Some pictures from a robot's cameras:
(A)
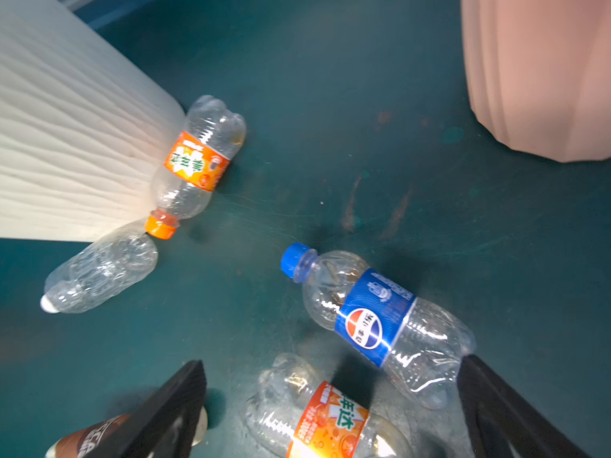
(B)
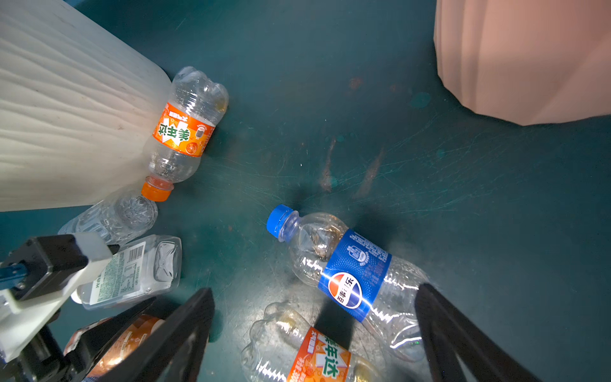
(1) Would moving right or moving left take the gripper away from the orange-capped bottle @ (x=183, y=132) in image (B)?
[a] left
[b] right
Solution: b
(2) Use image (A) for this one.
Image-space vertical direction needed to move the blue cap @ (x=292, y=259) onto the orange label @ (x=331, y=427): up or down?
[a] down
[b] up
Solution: a
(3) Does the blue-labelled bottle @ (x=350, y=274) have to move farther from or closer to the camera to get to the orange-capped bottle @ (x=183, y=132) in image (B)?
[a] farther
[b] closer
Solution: a
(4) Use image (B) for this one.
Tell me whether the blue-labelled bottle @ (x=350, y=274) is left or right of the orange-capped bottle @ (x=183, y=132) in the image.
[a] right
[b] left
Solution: a
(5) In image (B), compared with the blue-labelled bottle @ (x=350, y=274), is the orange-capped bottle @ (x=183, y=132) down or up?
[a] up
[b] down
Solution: a
